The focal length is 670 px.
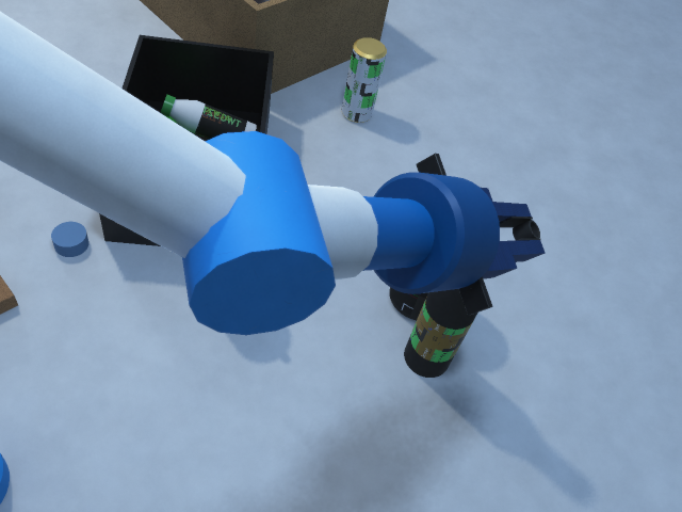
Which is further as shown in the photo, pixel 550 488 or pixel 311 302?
pixel 550 488

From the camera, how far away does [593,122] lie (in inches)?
48.37

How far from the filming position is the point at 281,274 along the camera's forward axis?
0.996ft

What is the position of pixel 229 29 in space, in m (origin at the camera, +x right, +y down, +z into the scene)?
(-0.178, -0.361, 1.075)

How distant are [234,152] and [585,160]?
3.174 feet

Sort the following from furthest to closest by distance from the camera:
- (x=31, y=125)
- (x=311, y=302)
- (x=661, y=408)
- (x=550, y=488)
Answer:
(x=661, y=408) → (x=550, y=488) → (x=311, y=302) → (x=31, y=125)

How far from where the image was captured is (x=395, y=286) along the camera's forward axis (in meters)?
0.447

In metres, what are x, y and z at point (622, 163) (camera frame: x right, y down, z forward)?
(0.488, -0.160, 1.167)

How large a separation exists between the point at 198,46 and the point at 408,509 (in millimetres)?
710

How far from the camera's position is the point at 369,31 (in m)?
1.223

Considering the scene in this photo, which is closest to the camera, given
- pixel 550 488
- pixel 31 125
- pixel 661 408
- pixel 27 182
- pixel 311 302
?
pixel 31 125

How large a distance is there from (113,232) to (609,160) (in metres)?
0.824

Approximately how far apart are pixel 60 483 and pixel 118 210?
532 millimetres

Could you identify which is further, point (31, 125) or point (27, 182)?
point (27, 182)

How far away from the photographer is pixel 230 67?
1.039 meters

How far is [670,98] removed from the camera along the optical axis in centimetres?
131.1

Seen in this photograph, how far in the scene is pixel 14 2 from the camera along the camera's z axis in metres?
1.202

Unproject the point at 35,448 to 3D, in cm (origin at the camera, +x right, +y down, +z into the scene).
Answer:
(-32.9, 20.7, 72.6)

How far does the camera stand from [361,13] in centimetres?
117.3

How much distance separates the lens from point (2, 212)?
0.913 m

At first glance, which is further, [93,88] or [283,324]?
[283,324]

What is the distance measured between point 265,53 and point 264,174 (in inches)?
29.84

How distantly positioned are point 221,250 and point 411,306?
60.6 centimetres
